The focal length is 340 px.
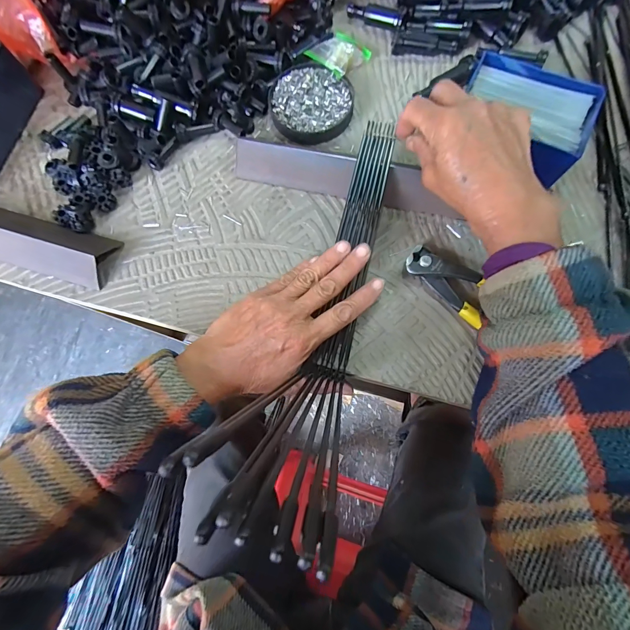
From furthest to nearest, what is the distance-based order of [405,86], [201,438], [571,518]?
[405,86]
[201,438]
[571,518]

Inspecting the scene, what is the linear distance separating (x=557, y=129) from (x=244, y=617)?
1.866 feet

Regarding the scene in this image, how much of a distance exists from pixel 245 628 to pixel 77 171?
0.485 m

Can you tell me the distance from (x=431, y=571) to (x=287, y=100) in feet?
1.781

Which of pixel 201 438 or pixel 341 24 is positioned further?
pixel 341 24

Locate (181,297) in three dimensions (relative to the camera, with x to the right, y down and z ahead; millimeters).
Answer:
(-119, -16, 306)

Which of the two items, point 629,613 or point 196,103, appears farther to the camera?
point 196,103

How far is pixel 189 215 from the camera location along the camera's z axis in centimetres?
32.9

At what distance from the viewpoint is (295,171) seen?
12.89 inches

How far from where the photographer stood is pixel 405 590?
1.316 ft

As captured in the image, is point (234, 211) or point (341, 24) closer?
point (234, 211)

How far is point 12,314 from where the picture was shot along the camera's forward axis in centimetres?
120.6

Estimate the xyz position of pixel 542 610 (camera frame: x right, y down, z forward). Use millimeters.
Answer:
(122, 158, 183)

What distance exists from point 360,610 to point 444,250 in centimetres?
39.6

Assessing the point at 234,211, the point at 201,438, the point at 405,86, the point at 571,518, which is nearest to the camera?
the point at 571,518

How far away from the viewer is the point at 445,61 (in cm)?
36.9

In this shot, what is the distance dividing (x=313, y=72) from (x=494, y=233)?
10.20 inches

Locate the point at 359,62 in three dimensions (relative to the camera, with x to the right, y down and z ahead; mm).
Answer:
(48, -272, 368)

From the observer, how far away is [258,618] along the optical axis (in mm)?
362

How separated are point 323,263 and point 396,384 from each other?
0.117m

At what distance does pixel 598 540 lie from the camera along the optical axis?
7.21 inches

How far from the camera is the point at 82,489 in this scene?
0.213 meters

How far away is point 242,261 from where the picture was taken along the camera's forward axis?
0.313m
